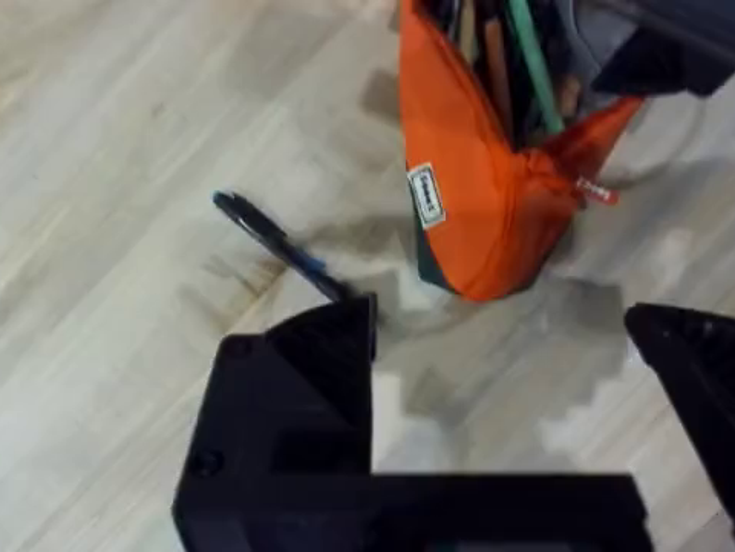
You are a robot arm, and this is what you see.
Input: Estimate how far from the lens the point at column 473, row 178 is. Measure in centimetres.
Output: The point at column 473, row 178 sits about 30.6 centimetres away.
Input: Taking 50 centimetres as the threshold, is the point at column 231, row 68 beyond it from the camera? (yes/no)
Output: no
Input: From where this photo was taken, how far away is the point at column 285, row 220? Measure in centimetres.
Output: About 39.1 centimetres.
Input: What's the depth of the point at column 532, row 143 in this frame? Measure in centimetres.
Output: Estimated at 34.4 centimetres.
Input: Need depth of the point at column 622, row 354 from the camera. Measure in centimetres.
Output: The camera is 37.2 centimetres from the point at column 622, row 354.
